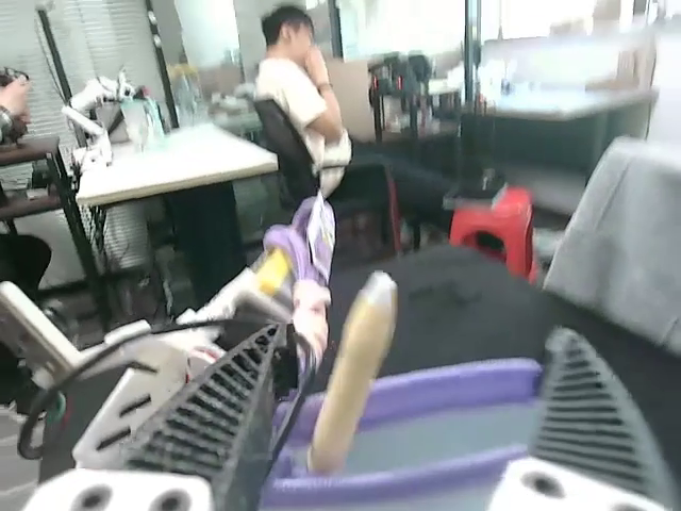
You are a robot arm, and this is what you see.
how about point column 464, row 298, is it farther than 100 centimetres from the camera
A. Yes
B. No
B. No
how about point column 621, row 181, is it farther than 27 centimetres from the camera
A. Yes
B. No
A. Yes
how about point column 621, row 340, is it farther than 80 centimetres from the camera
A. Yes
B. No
B. No
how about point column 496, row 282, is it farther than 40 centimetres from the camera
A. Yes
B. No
A. Yes
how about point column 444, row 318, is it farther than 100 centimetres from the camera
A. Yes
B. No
B. No
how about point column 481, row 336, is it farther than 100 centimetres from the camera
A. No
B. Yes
A. No
